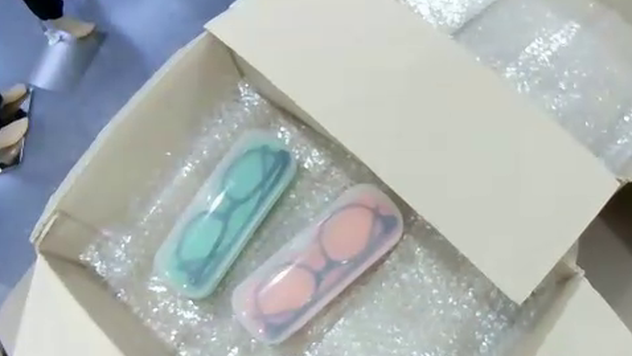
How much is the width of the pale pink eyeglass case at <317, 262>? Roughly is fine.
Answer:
67mm.
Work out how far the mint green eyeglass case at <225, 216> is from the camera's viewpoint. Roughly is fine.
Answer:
415mm.
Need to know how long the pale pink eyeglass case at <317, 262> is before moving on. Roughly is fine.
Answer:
173mm.
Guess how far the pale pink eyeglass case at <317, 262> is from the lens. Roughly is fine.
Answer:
428mm.
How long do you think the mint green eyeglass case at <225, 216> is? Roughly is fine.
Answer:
172mm.
